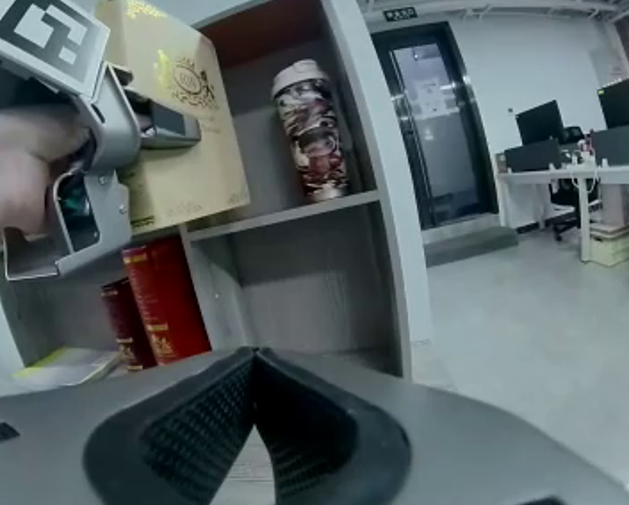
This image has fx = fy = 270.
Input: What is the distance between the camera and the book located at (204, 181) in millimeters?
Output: It's about 244 mm away.
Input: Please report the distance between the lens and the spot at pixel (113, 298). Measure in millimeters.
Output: Around 327 mm.
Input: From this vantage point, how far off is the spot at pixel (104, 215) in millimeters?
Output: Roughly 122 mm.
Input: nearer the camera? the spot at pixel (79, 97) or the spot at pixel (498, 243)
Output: The spot at pixel (79, 97) sits closer.
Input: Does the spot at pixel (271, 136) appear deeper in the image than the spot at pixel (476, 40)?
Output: No
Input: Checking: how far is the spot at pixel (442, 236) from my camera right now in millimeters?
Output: 2805 mm.
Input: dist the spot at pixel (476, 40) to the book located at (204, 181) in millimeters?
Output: Close to 3676 mm.
